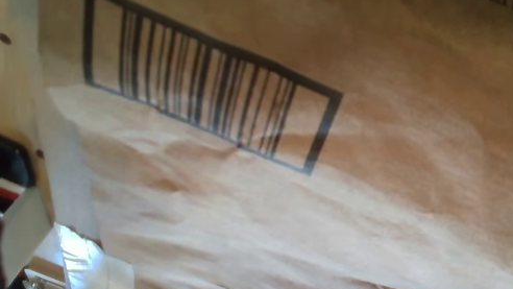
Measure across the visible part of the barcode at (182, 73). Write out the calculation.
Real size ~ 7.1 cm
Edge pixels: (83, 30), (327, 137)
Size in the image = sqrt((327 - 83)**2 + (137 - 30)**2) = 266 px
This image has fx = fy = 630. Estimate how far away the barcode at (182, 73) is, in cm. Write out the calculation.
Depth = focal length * real size / size in the image = 630 * 7.1 / 266 = 16.8 cm
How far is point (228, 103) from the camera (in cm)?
17.8
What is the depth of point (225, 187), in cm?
23.0
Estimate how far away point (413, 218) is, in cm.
20.6
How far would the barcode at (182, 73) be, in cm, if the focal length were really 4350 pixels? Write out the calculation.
Depth = focal length * real size / size in the image = 4350 * 7.1 / 266 = 116.1 cm
